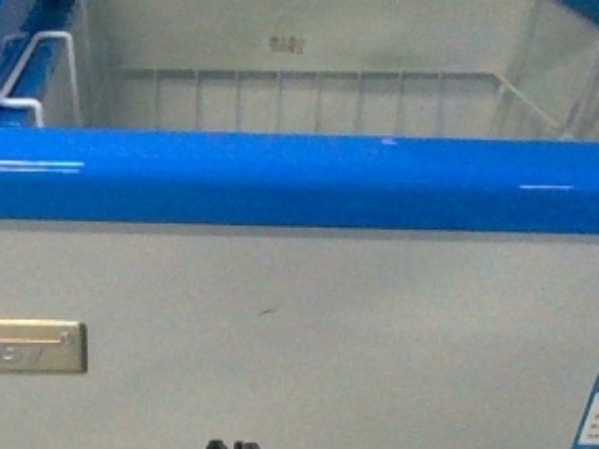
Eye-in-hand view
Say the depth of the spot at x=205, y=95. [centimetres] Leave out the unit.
79.9
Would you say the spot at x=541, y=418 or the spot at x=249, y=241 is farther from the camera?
spot at x=541, y=418
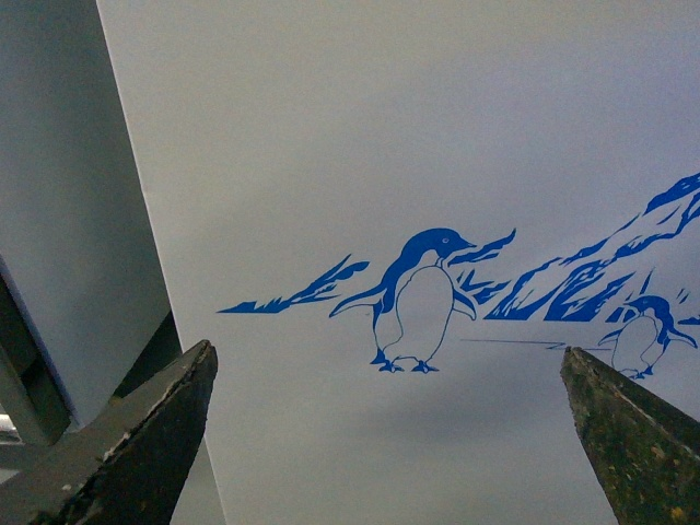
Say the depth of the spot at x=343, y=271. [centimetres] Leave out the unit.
27.4
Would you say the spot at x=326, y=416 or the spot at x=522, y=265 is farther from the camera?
spot at x=326, y=416
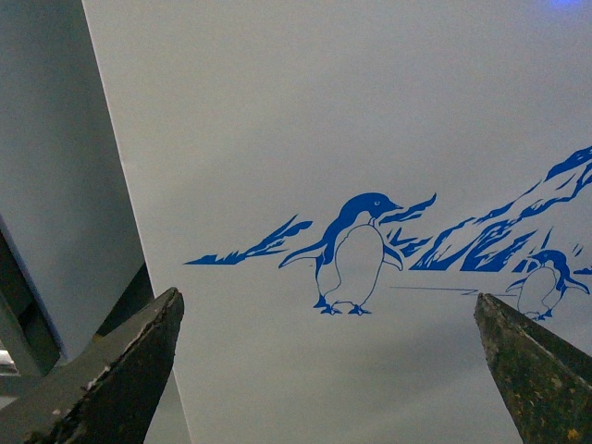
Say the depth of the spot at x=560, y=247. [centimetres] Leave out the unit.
28.1
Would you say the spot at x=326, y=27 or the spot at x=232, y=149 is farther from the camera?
spot at x=232, y=149
